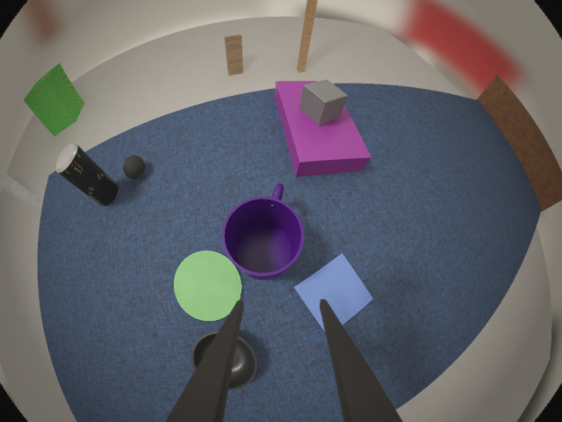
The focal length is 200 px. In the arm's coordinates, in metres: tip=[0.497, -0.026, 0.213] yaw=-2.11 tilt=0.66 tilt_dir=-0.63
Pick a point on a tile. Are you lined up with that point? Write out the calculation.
Tile: at (335, 289)
Going straight down, the gripper lands at: (272, 295)
Gap right in the picture ≈ 0.087 m
Gap up in the picture ≈ 0.004 m
Picture right, in the arm's axes = (cos(yaw), sin(yaw)) = (cos(-2.11), sin(-2.11)) = (-0.513, -0.858)
Picture up, in the arm's axes = (-sin(yaw), cos(yaw)) = (0.858, -0.513)
Move = gap right · picture right + gap up · picture up = 0.087 · (-0.513, -0.858) + 0.004 · (0.858, -0.513) = (-0.041, -0.077) m
New position = tip + move = (0.497, -0.026) + (-0.041, -0.077) = (0.456, -0.103) m
Length of the move = √((-0.041)² + (-0.077)²) = 0.087 m
Lined up (within 0.02 m)? 0.087 ≥ 0.02, so no
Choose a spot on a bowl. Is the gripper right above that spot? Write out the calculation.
Bowl: at (241, 361)
Going straight down, the gripper lands at: (272, 295)
Gap right in the picture ≈ -0.043 m
Gap up in the picture ≈ -0.097 m
Picture right, in the arm's axes = (cos(yaw), sin(yaw)) = (cos(-2.11), sin(-2.11)) = (-0.513, -0.858)
Picture up, in the arm's axes = (-sin(yaw), cos(yaw)) = (0.858, -0.513)
Move = gap right · picture right + gap up · picture up = -0.043 · (-0.513, -0.858) + (-0.097) · (0.858, -0.513) = (-0.061, 0.087) m
New position = tip + move = (0.497, -0.026) + (-0.061, 0.087) = (0.436, 0.061) m
Length of the move = √((-0.061)² + 0.087²) = 0.106 m
Lined up (within 0.02 m)? 0.106 ≥ 0.02, so no
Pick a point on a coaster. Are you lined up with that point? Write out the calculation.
Coaster: at (207, 286)
Going straight down, the gripper lands at: (272, 295)
Gap right in the picture ≈ -0.090 m
Gap up in the picture ≈ 0.009 m
Picture right, in the arm's axes = (cos(yaw), sin(yaw)) = (cos(-2.11), sin(-2.11)) = (-0.513, -0.858)
Picture up, in the arm's axes = (-sin(yaw), cos(yaw)) = (0.858, -0.513)
Move = gap right · picture right + gap up · picture up = -0.090 · (-0.513, -0.858) + 0.009 · (0.858, -0.513) = (0.054, 0.073) m
New position = tip + move = (0.497, -0.026) + (0.054, 0.073) = (0.551, 0.047) m
Length of the move = √(0.054² + 0.073²) = 0.091 m
Lined up (within 0.02 m)? 0.091 ≥ 0.02, so no
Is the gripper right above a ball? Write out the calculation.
Ball: at (133, 166)
Going straight down, the gripper lands at: (272, 295)
Gap right in the picture ≈ -0.241 m
Gap up in the picture ≈ 0.187 m
Picture right, in the arm's axes = (cos(yaw), sin(yaw)) = (cos(-2.11), sin(-2.11)) = (-0.513, -0.858)
Picture up, in the arm's axes = (-sin(yaw), cos(yaw)) = (0.858, -0.513)
Move = gap right · picture right + gap up · picture up = -0.241 · (-0.513, -0.858) + 0.187 · (0.858, -0.513) = (0.284, 0.111) m
New position = tip + move = (0.497, -0.026) + (0.284, 0.111) = (0.781, 0.085) m
Length of the move = √(0.284² + 0.111²) = 0.305 m
Lined up (within 0.02 m)? 0.305 ≥ 0.02, so no
